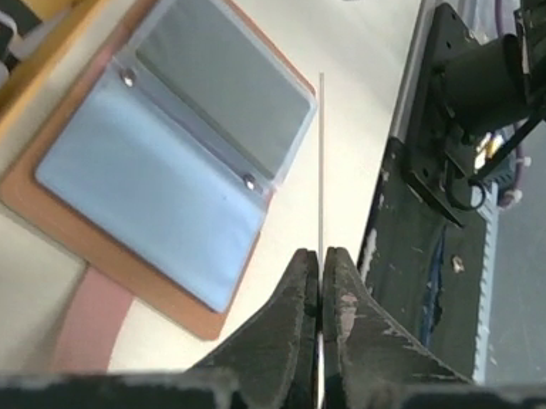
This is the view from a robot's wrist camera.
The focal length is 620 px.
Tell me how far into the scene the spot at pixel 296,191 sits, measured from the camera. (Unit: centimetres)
About 32.5 cm from the camera.
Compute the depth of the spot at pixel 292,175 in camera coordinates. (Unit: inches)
It's about 12.8 in away.
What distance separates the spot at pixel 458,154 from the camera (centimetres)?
42.8 cm from the camera.
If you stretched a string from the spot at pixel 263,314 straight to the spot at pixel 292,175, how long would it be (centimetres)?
Estimated: 22.9 cm.
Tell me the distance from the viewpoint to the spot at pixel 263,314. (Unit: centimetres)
10.0 cm from the camera.
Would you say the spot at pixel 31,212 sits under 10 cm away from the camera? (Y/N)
N.
